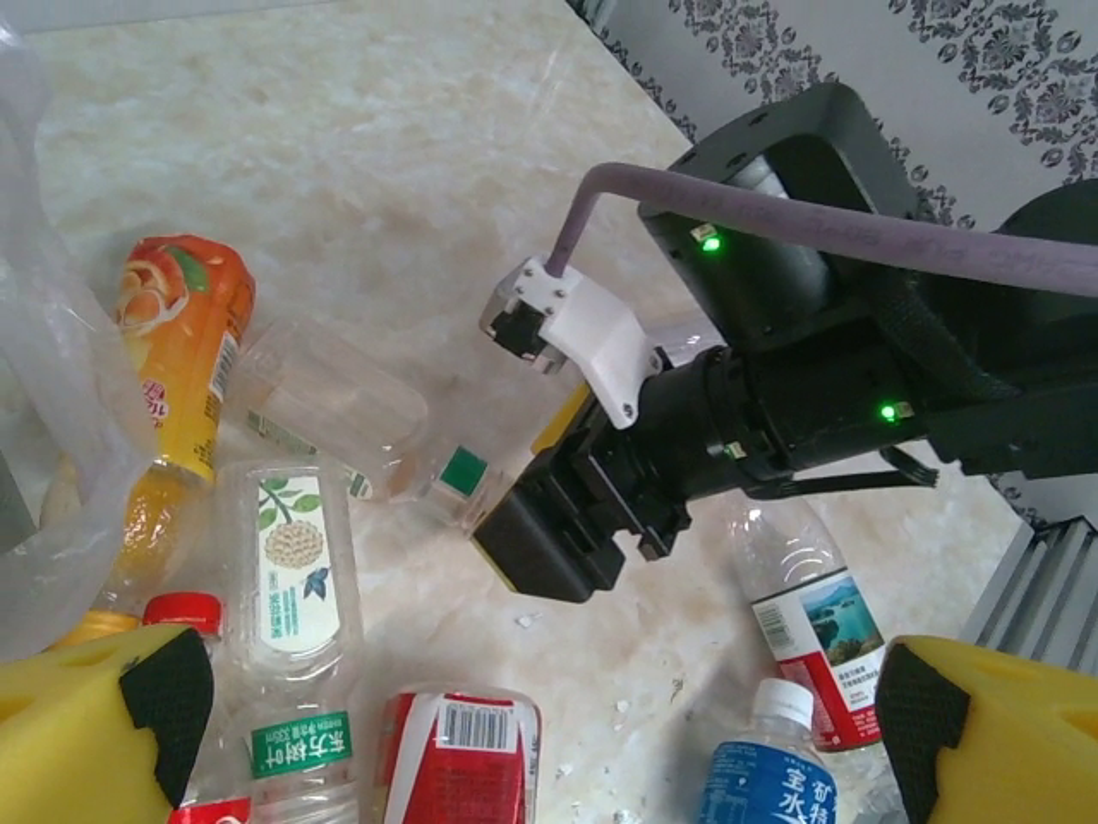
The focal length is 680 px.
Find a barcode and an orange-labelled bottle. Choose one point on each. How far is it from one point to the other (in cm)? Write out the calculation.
Barcode: pixel (462, 730), depth ≈ 28.0 cm
Orange-labelled bottle: pixel (172, 345), depth ≈ 31.2 cm
Offset across the image ≈ 21.5 cm
Depth offset = 31.2 - 28.0 = 3.2 cm
Straight-line distance = sqrt(offset across the image^2 + depth offset^2) = sqrt(21.5^2 + 3.2^2) = 21.7 cm
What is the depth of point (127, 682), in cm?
7.7
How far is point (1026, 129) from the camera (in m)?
0.534
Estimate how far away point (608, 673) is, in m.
0.385
